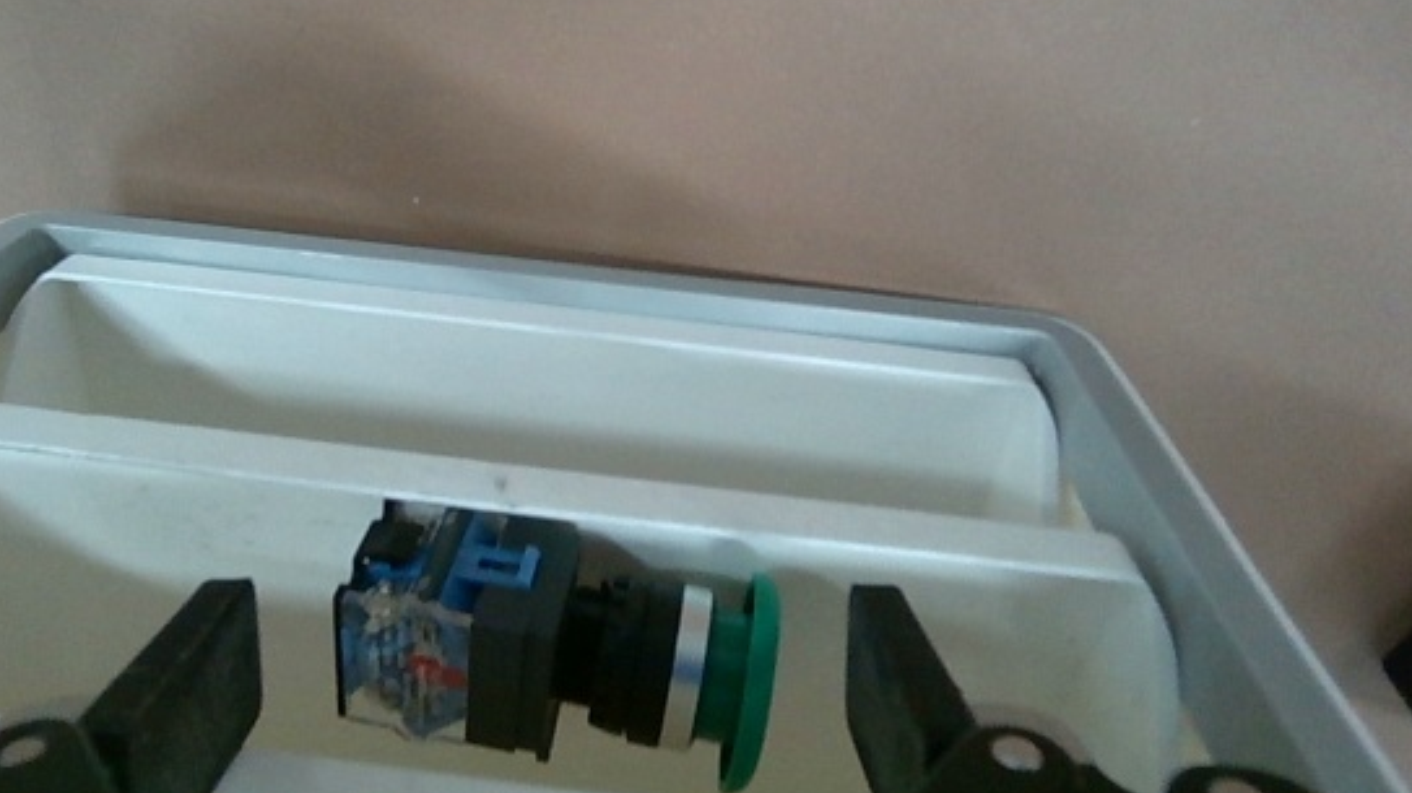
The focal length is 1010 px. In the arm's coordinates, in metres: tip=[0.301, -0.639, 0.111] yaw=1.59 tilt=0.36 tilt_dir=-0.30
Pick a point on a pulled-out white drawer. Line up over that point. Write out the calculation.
Pulled-out white drawer: at (427, 461)
Spot straight below the gripper: (553, 641)
Offset right in the image ≈ -0.029 m
Offset up in the image ≈ 0.011 m
Image right, in the arm's axes = (cos(yaw), sin(yaw)) = (cos(1.59), sin(1.59)) = (-0.019, 1.000)
Image up, in the arm's axes = (-sin(yaw), cos(yaw)) = (-1.000, -0.019)
Move = offset right × image right + offset up × image up = -0.029 × (-0.019, 1.000) + 0.011 × (-1.000, -0.019) = (-0.010, -0.029) m
New position = tip + move = (0.301, -0.639) + (-0.010, -0.029) = (0.291, -0.668) m
Distance to move = √((-0.010)² + (-0.029)²) = 0.031 m
Lined up before the move (within 0.02 m)? 0.031 ≥ 0.02, so no
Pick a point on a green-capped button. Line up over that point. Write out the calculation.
Green-capped button: at (555, 643)
Spot straight below the gripper: (553, 641)
Offset right in the image ≈ 0.000 m
Offset up in the image ≈ -0.003 m
Image right, in the arm's axes = (cos(yaw), sin(yaw)) = (cos(1.59), sin(1.59)) = (-0.019, 1.000)
Image up, in the arm's axes = (-sin(yaw), cos(yaw)) = (-1.000, -0.019)
Move = offset right × image right + offset up × image up = 0.000 × (-0.019, 1.000) + (-0.003) × (-1.000, -0.019) = (0.003, 0.000) m
New position = tip + move = (0.301, -0.639) + (0.003, 0.000) = (0.304, -0.639) m
Distance to move = √(0.003² + 0.000²) = 0.003 m
Lined up before the move (within 0.02 m)? 0.003 < 0.02, so yes
